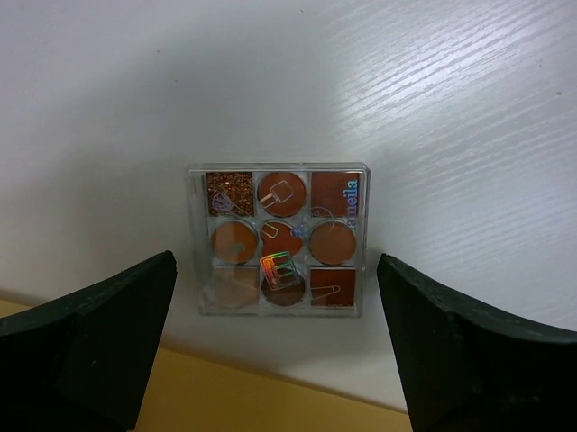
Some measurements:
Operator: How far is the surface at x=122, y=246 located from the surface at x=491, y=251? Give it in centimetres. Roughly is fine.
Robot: around 16 centimeters
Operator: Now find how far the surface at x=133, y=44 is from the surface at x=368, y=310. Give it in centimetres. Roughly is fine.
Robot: around 14 centimeters
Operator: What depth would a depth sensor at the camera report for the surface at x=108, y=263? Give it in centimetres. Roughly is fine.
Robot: around 16 centimeters
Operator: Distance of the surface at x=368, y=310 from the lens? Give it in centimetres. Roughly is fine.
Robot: around 16 centimeters
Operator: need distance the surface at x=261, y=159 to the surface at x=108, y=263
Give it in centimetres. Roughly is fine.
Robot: around 8 centimeters
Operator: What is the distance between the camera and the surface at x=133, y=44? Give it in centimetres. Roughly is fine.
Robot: around 13 centimeters
